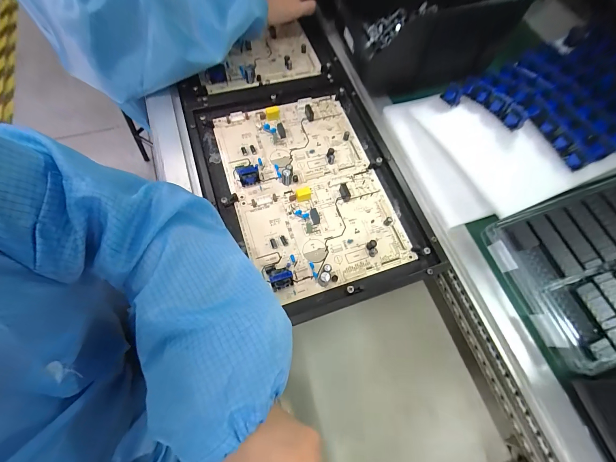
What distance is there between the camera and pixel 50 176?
0.707 ft

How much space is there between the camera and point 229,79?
443mm

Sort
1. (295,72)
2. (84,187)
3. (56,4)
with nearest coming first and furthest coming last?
(84,187) < (56,4) < (295,72)

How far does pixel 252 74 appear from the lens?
437 millimetres

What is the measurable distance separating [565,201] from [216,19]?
504mm

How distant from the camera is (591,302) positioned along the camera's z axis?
0.286 metres

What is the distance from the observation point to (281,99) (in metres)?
0.419

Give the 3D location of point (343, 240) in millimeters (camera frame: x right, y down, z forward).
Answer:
(45, 12, 348)

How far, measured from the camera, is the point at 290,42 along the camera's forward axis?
18.90 inches

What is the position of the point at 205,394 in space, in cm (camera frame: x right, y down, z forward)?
(-7.6, 12.2, 20.3)

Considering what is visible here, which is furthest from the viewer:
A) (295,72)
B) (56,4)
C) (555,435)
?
(295,72)

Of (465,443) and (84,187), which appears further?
(465,443)

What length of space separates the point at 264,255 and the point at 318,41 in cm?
38.8

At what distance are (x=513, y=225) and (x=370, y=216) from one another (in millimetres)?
166

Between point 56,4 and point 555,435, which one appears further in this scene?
point 56,4

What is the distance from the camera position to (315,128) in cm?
41.4

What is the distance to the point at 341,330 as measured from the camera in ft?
1.314

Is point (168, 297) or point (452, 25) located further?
point (452, 25)

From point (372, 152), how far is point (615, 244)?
0.980 feet

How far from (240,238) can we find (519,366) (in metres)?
0.347

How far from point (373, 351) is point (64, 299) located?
1.183 ft

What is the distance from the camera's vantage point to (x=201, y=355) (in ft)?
0.713

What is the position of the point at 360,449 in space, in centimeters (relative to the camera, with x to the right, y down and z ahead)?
(6.8, 28.1, 35.2)
